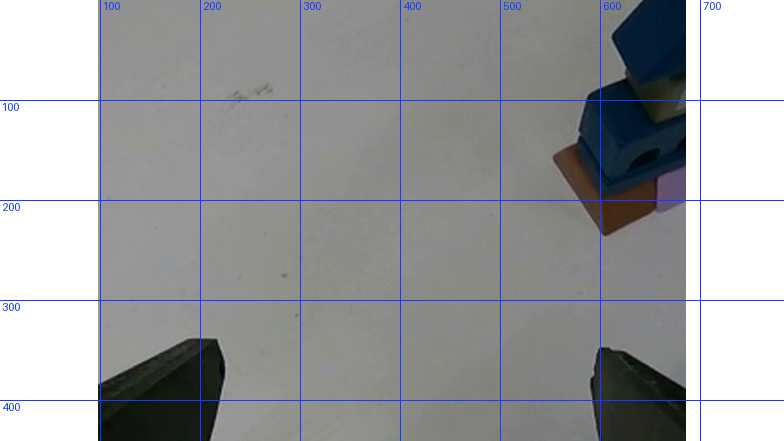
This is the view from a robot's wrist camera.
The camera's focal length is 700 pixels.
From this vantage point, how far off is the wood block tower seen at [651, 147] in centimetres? 30.2
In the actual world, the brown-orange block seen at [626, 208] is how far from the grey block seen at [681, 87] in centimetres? 8.0
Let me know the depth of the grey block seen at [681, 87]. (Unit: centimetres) 27.3
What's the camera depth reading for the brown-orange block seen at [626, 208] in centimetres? 33.8
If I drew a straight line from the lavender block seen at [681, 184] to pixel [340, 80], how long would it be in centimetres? 19.4
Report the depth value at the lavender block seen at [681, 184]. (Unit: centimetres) 33.9
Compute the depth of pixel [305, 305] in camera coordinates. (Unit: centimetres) 34.6
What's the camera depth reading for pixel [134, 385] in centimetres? 11.4
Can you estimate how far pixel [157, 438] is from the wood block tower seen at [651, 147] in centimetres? 25.0
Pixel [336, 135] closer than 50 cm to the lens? Yes
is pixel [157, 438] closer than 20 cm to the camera Yes
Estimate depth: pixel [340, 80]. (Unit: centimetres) 40.4
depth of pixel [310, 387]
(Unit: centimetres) 32.8
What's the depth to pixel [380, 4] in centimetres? 42.6
